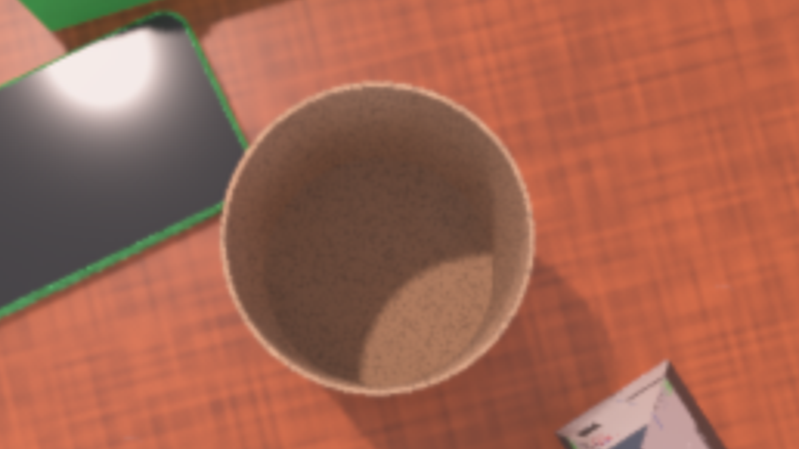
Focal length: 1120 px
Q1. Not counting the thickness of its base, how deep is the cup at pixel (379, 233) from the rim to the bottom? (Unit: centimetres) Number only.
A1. 10.3

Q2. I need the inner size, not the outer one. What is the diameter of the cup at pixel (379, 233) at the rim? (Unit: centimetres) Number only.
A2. 8.4

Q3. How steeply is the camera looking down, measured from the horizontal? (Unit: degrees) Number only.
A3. 82

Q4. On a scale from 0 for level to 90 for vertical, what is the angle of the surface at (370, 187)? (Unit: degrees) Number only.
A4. 0

